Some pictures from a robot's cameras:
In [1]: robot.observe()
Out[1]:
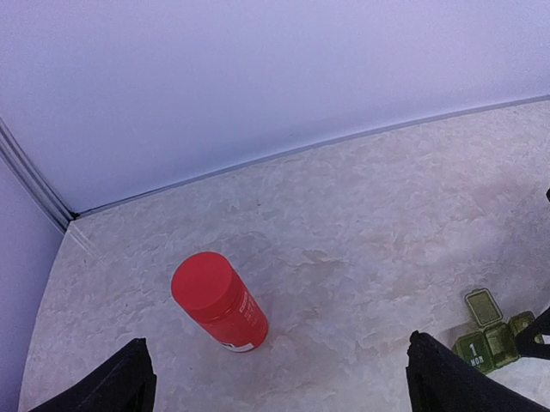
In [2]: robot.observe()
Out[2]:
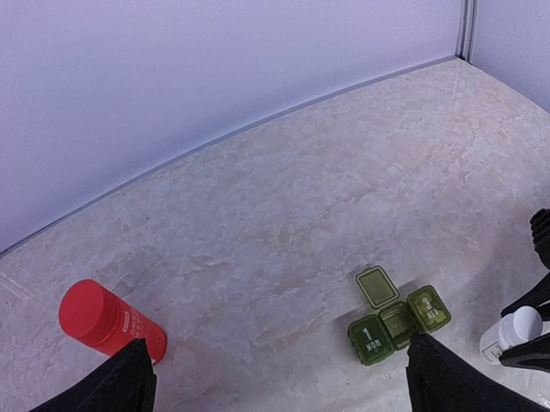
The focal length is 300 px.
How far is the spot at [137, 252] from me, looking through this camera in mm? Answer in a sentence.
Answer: Seen from the camera, the spot at [137, 252] lies at a depth of 360 mm.
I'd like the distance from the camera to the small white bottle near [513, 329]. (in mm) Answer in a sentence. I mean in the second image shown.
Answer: The camera sees the small white bottle near [513, 329] at a depth of 156 mm.
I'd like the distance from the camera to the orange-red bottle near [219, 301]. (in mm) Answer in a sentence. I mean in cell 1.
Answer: The distance between the lens and the orange-red bottle near [219, 301] is 206 mm.
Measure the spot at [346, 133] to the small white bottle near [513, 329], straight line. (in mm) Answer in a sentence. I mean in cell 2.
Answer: Taking depth into account, the spot at [346, 133] and the small white bottle near [513, 329] are 347 mm apart.
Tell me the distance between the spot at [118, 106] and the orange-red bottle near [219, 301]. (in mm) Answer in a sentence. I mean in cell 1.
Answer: The direct distance between the spot at [118, 106] and the orange-red bottle near [219, 301] works out to 375 mm.
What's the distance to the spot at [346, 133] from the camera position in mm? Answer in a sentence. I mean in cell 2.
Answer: The picture puts the spot at [346, 133] at a depth of 435 mm.
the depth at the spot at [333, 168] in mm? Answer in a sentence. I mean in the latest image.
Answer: Relative to the camera, the spot at [333, 168] sits at a depth of 394 mm.
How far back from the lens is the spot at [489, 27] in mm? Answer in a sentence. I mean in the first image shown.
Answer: The depth of the spot at [489, 27] is 384 mm.
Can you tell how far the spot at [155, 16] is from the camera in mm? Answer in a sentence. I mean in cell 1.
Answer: From the lens, the spot at [155, 16] is about 339 mm away.
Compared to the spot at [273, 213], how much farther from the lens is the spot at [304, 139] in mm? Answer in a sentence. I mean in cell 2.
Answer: Relative to the spot at [273, 213], the spot at [304, 139] is further back by 79 mm.
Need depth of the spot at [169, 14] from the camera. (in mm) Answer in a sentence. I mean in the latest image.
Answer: The distance between the camera and the spot at [169, 14] comes out to 344 mm.
